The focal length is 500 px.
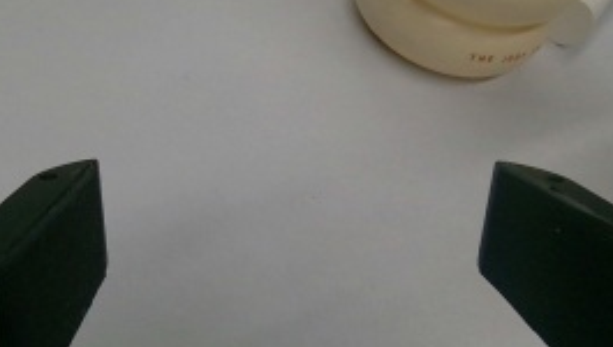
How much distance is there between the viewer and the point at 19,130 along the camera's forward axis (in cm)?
18.6

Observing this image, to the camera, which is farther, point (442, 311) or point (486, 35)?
point (486, 35)

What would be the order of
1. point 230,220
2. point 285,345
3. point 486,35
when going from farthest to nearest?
point 486,35 > point 230,220 > point 285,345

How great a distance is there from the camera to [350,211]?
0.204m

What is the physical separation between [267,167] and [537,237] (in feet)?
0.416

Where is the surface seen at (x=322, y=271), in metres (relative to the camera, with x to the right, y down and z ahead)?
(0.006, 0.036, 0.186)

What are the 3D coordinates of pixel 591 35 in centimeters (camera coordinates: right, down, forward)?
(16.8, -8.2, 31.6)

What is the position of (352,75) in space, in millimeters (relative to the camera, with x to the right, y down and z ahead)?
(22, -48, 249)

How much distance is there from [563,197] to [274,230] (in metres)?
0.117

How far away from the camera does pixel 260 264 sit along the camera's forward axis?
18.1cm

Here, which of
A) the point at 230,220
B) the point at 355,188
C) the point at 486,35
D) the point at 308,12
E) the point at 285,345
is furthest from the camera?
the point at 308,12

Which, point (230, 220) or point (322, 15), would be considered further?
point (322, 15)

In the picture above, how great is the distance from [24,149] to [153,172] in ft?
0.163

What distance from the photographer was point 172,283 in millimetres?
169

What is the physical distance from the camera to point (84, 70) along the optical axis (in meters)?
0.210

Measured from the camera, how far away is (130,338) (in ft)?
0.510

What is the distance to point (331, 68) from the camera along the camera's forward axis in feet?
0.813

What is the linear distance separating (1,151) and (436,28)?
192 millimetres

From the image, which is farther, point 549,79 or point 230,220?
point 549,79

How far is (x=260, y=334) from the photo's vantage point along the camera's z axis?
0.167 meters

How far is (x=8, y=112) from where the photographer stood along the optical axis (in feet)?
0.621

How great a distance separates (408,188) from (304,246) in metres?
0.056

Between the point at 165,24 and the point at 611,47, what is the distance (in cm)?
26.0
